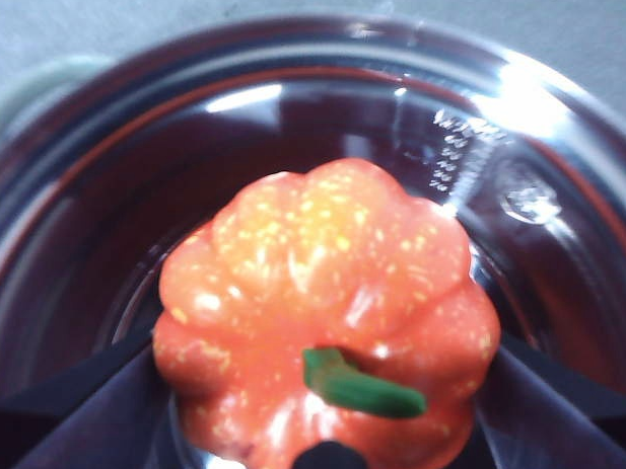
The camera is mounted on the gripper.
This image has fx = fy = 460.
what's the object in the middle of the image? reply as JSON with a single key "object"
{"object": "pumpkin"}

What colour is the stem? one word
green

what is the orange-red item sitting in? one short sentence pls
It's sitting in a dark, shiny round container.

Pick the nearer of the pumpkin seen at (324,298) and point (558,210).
The pumpkin seen at (324,298)

